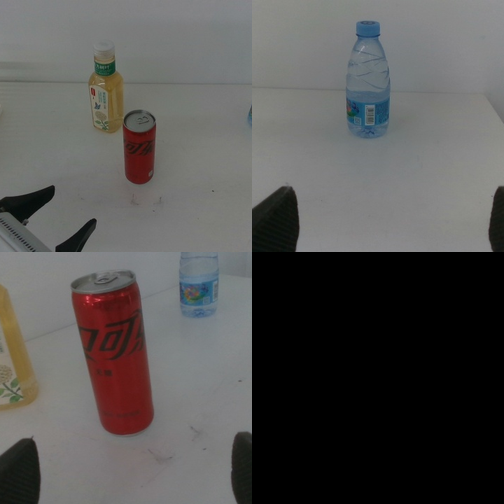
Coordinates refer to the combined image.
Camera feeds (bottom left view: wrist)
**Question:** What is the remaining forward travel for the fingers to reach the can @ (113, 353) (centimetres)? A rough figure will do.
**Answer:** Something like 15cm.

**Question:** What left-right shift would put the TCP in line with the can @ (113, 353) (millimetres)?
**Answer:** I'd say 13mm left.

